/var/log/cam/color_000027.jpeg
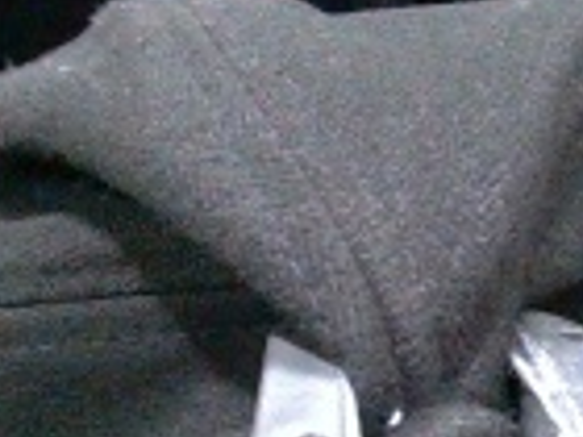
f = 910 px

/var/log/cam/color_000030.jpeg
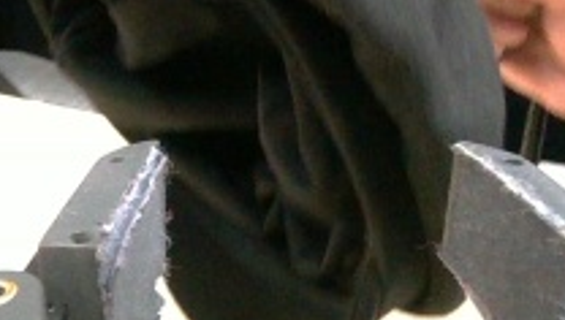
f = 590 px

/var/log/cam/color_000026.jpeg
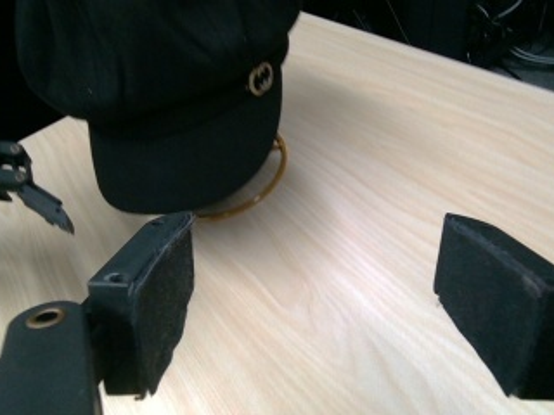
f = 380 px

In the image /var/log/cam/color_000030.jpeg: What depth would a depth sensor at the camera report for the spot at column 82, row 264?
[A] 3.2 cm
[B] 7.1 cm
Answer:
[B] 7.1 cm
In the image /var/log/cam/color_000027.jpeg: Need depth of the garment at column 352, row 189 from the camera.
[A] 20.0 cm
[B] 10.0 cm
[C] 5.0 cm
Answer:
[B] 10.0 cm
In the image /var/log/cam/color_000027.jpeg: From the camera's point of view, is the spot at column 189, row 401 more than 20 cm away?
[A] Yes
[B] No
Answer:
[B] No
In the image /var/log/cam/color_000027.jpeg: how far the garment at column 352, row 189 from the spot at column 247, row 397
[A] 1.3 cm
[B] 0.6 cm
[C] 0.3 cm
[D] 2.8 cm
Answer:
[D] 2.8 cm
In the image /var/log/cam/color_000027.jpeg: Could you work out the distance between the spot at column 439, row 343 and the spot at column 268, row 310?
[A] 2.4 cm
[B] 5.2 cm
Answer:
[A] 2.4 cm
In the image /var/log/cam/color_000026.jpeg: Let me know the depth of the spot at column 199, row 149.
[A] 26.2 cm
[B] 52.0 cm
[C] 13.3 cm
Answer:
[A] 26.2 cm
